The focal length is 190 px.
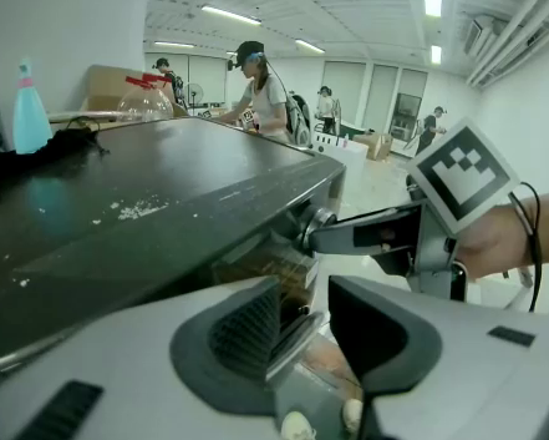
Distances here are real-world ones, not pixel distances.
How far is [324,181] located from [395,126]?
5.519 meters

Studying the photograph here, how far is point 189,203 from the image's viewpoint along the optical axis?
0.511 feet

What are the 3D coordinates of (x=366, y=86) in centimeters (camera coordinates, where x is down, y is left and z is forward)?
(-357.0, -245.1, 386.6)

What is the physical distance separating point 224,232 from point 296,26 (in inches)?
190.85

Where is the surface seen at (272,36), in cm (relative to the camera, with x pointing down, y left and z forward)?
(-453.4, 22.2, 337.0)

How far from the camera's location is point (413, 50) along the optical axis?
2.234 m

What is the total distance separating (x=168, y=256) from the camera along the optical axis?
0.110 metres

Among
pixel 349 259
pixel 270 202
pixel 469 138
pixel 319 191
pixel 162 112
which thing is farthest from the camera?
pixel 349 259

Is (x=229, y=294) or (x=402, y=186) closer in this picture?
(x=229, y=294)

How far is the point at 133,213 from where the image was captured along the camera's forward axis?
5.45 inches

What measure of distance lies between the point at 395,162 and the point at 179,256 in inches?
200.52

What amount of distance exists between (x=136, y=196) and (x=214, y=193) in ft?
0.248

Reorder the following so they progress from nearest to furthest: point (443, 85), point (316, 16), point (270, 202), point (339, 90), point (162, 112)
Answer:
point (270, 202), point (162, 112), point (316, 16), point (443, 85), point (339, 90)

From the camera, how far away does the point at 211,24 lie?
9.246 feet

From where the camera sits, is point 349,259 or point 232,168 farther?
point 349,259

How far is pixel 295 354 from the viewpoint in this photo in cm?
24.6

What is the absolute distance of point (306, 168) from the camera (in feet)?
0.778

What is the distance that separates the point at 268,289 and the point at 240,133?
1.154 feet

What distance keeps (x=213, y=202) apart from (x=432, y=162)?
17.7 cm

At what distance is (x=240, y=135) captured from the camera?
0.358 m

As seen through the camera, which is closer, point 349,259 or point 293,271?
point 293,271

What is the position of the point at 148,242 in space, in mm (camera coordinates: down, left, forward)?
(17, 83, 117)

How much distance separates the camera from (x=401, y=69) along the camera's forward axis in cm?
316.7
